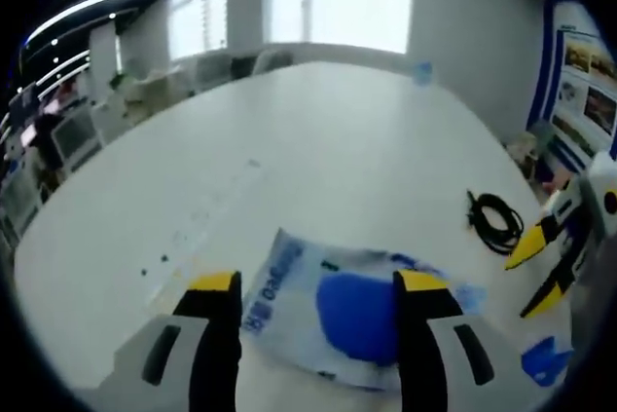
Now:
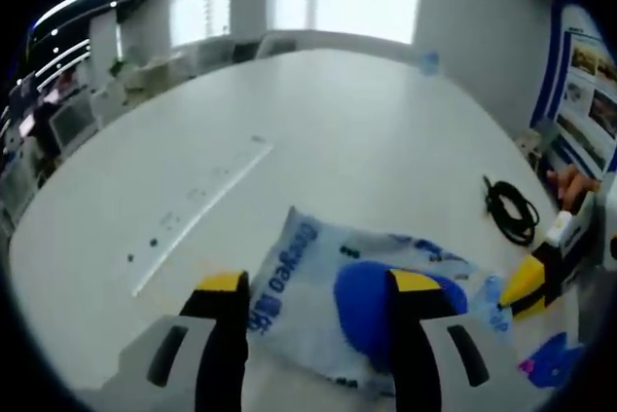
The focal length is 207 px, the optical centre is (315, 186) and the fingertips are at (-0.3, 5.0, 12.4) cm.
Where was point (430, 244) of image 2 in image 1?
[405, 258]
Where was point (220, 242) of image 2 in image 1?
[222, 258]
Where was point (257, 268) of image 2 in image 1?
[251, 280]
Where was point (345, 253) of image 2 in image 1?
[326, 267]
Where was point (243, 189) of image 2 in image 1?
[240, 210]
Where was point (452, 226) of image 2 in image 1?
[433, 240]
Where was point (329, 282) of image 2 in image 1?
[312, 292]
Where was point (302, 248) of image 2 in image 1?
[288, 264]
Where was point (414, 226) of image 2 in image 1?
[395, 240]
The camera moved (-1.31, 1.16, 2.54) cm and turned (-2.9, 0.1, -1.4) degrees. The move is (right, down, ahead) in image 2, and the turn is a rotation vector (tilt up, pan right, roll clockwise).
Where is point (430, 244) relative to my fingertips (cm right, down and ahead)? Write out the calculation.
In image 1: (405, 258)
Lens distortion: too large to triangulate
Depth by eye: about 16.3 cm
Right of the camera: about 10.5 cm
Down from the camera: about 5.3 cm
Offset = (right, down, depth) - fingertips = (10.5, 5.3, 16.3) - (-0.3, 5.0, 12.4) = (10.8, 0.3, 3.9) cm
Would closing now pinch that exact spot? no
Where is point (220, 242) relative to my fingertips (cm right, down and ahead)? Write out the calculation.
In image 1: (222, 258)
Lens distortion: too large to triangulate
Depth by eye: about 16.4 cm
Right of the camera: about -8.4 cm
Down from the camera: about 4.9 cm
Offset = (right, down, depth) - fingertips = (-8.4, 4.9, 16.4) - (-0.3, 5.0, 12.4) = (-8.1, -0.1, 4.0) cm
Would closing now pinch that exact spot? no
